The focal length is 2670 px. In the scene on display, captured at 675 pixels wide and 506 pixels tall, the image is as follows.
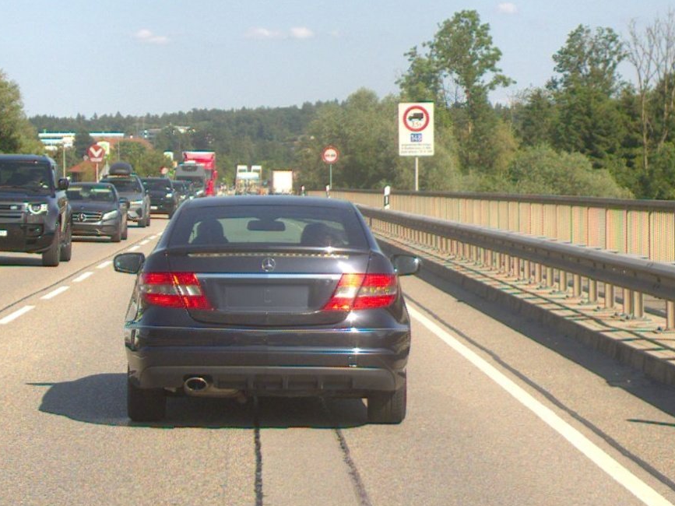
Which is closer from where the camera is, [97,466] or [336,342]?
[97,466]

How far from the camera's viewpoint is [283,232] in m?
14.8

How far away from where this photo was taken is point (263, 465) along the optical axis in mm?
13657

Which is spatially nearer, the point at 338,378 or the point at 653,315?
the point at 338,378

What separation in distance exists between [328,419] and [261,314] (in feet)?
4.69

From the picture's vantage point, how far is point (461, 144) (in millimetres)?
77084

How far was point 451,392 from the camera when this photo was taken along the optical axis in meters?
18.1

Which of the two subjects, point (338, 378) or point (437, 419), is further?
point (437, 419)

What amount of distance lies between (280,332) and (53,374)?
484 cm

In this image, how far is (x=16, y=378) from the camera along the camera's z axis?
62.6 feet

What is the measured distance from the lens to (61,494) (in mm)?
12293

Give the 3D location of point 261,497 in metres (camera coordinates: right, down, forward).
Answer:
(-0.35, 1.12, 12.34)

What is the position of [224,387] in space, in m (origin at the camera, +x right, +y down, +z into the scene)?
(-0.63, 0.75, 14.97)

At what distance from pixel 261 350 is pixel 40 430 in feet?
4.69

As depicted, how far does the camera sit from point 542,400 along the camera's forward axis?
17.4 meters

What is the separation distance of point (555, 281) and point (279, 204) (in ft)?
57.3

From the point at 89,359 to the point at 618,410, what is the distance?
5.47 m

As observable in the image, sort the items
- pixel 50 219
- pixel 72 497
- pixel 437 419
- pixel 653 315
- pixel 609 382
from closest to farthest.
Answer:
pixel 72 497, pixel 437 419, pixel 609 382, pixel 653 315, pixel 50 219

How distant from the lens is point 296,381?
584 inches

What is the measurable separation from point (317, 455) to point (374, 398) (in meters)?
1.39

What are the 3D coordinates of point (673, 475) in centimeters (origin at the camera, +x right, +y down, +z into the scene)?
(168, 110, 1341)

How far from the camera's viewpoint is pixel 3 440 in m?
14.7

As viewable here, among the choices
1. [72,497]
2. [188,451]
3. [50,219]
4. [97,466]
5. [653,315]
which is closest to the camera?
[72,497]
